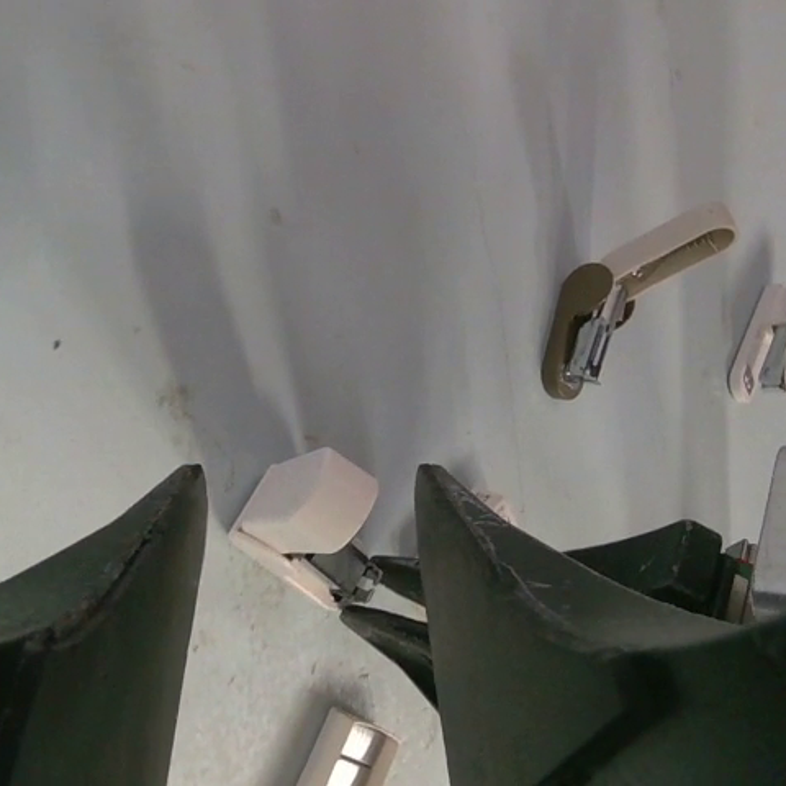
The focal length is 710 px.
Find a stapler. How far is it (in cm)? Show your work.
Position in the image: (603, 287)
Edge pixels: (542, 372), (700, 206)
Span in the image = √((700 - 542)² + (372 - 206)²) = 229 px
Real span ≈ 10.1 cm
Depth = focal length × real span / span in the image = 710 × 10.1 / 229 = 31.3 cm
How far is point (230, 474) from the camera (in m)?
0.228
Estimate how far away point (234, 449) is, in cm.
22.9
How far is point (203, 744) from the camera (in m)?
0.227
